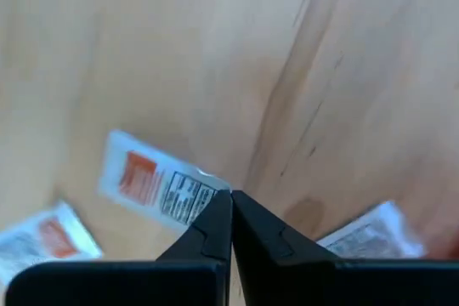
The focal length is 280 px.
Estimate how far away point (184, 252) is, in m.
0.06
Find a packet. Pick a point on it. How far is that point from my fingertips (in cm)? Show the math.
Where the fingertips would meet: at (233, 200), depth ~ 10.9 cm
Packet: at (153, 189), depth ~ 13.9 cm
Ahead = object depth - fingertip depth = 13.9 - 10.9 = 3.0 cm
Right of the fingertips ~ -3.7 cm
Down from the fingertips ~ -0.1 cm
Distance = sqrt(ahead**2 + right**2 + down**2) = sqrt(3.0**2 + (-3.7)**2 + (-0.1)**2) = 4.8 cm
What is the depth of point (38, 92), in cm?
13.6
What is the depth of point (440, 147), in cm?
11.8
